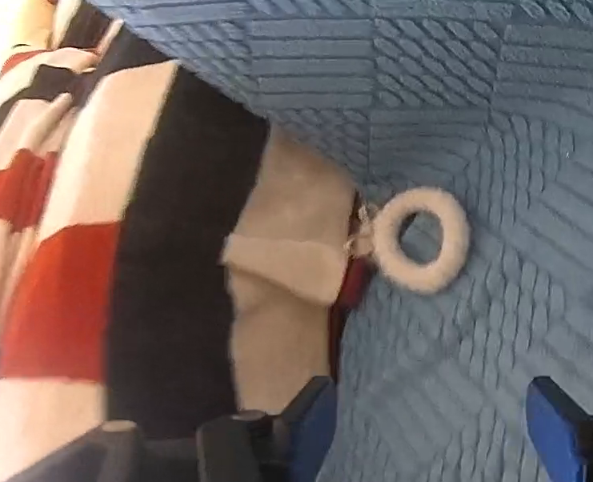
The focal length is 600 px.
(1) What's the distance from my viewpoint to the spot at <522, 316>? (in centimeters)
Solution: about 23.9 centimeters
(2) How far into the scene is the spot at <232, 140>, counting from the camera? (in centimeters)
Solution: about 34.6 centimeters
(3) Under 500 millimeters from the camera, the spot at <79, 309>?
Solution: yes
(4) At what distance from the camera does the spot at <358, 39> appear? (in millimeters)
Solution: about 246 millimeters
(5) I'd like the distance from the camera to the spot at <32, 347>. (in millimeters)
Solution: about 316 millimeters
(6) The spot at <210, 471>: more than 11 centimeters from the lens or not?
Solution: no
